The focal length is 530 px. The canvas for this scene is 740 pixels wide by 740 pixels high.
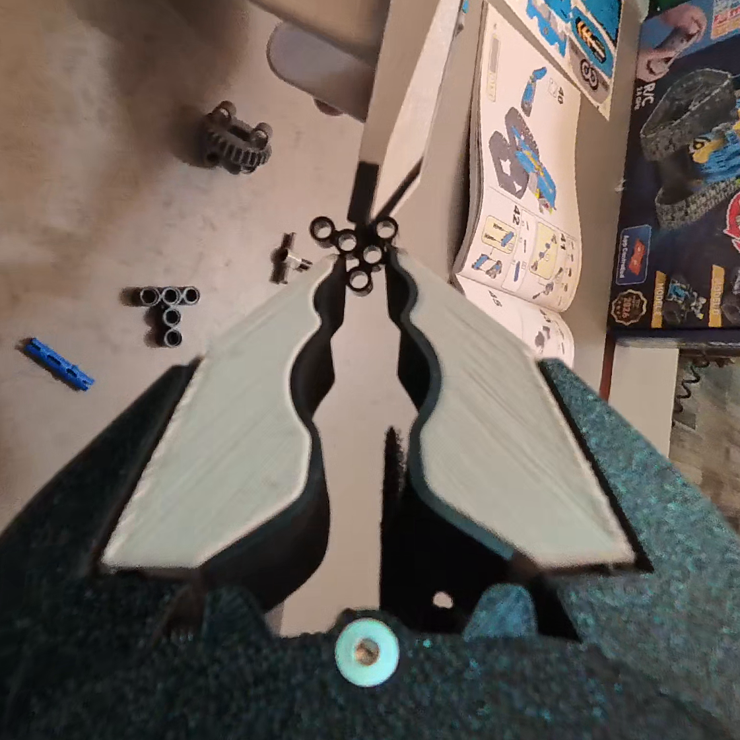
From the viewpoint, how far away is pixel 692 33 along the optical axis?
44.2 cm

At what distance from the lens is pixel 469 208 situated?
32.8 centimetres

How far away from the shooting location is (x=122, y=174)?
190mm

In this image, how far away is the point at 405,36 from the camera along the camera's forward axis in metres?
0.12

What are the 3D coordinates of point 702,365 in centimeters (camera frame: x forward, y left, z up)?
(264.0, -165.5, 4.5)

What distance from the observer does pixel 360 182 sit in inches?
5.25

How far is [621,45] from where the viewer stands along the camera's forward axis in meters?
0.46

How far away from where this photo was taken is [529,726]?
0.05 metres

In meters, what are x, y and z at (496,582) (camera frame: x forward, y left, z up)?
(0.069, -0.016, -0.025)

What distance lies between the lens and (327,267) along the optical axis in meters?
0.12

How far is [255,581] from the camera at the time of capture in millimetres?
72

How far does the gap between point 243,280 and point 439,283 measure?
0.13 metres

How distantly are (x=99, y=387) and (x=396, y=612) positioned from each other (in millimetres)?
193

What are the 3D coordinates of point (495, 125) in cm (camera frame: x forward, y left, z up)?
(32.9, -8.2, 16.1)

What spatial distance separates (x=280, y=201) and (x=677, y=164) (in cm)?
37.7
